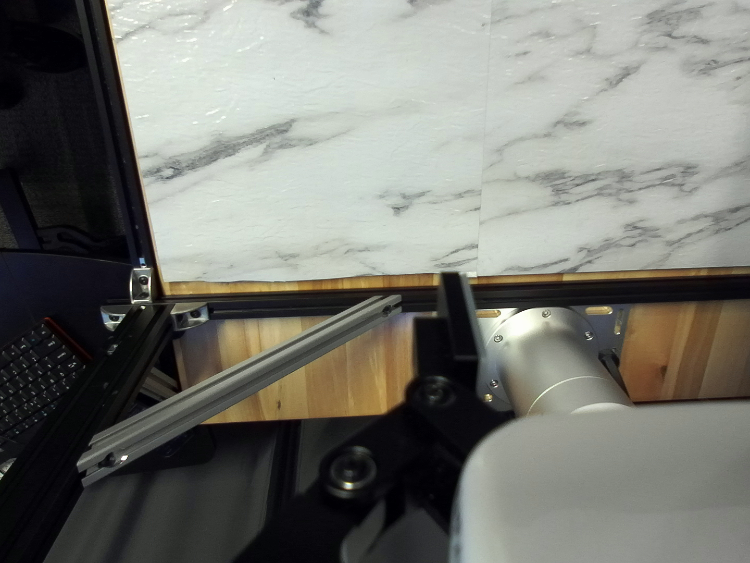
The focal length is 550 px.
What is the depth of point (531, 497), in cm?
6.7
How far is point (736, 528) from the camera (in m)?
0.061
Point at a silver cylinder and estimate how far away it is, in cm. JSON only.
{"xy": [554, 376], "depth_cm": 47.1}
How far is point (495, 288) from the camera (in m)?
0.555
